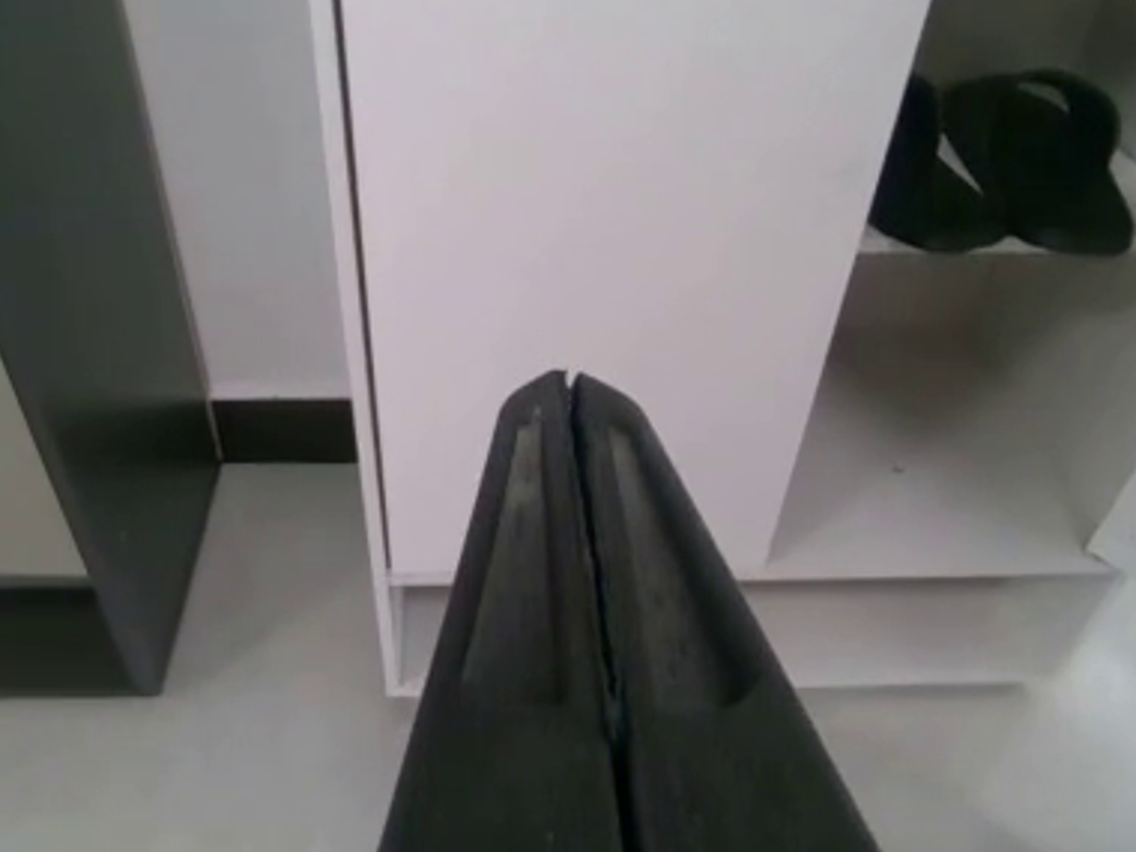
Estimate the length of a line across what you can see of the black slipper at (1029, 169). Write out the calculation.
Real size ≈ 8.4 cm
Endpoints: (973, 177), (1109, 158)
Size in the image = √((1109 - 973)² + (177 - 158)²) = 137 px
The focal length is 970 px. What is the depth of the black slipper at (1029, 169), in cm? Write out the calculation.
Distance = focal length × real size / size in the image = 970 × 8.4 / 137 = 59.5 cm
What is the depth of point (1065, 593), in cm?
68.0
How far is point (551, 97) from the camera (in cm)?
43.1
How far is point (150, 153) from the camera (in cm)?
73.6
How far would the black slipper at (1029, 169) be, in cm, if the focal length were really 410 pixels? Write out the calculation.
Distance = focal length × real size / size in the image = 410 × 8.4 / 137 = 25.1 cm
